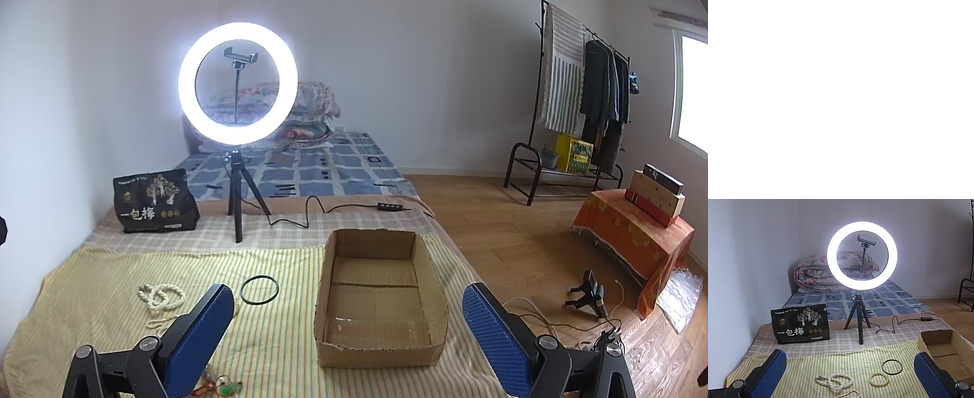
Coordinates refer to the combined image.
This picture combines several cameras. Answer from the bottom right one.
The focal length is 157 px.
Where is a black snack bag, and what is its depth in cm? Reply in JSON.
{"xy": [800, 325], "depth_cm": 61.6}
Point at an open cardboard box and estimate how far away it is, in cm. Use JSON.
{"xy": [972, 363], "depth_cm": 38.7}
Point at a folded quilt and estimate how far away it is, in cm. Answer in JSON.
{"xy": [812, 274], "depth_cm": 128.6}
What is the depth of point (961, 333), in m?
1.178
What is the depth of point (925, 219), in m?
1.603
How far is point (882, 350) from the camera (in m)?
0.559
